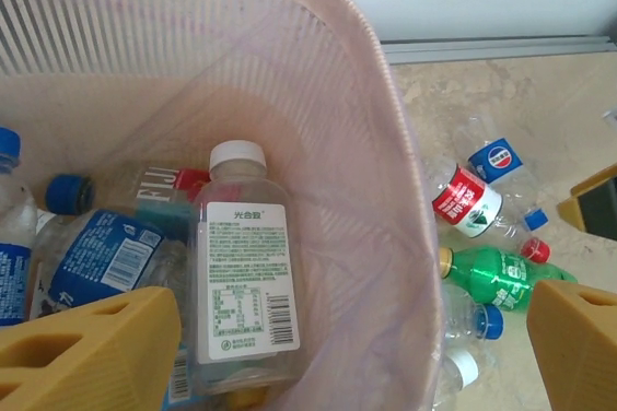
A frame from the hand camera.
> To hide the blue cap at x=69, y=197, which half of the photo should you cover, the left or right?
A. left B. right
A. left
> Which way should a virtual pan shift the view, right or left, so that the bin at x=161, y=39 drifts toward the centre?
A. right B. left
B. left
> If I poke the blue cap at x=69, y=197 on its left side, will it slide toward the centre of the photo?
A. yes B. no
A. yes
